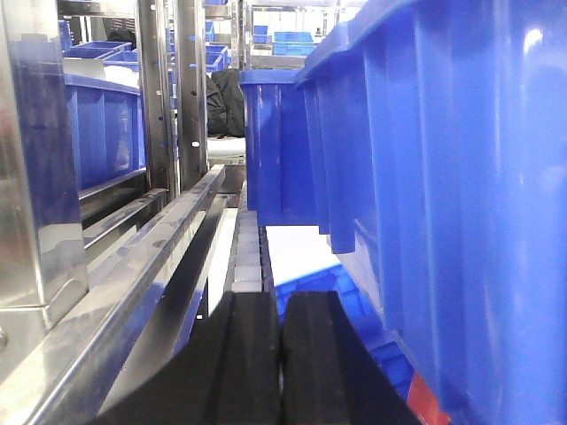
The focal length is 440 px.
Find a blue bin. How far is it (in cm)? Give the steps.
Position in the image: (278, 158)
Edge pixels: (274, 69), (283, 224)
Size in the image = √((283 - 274)² + (224 - 69)²) = 155 px
Actual size ≈ 17.9 cm
Distance from the camera = focal length · actual size / size in the image = 440 · 17.9 / 155 = 50.8 cm
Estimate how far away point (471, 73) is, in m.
0.14
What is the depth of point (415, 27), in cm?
15.8
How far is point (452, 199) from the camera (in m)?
0.16
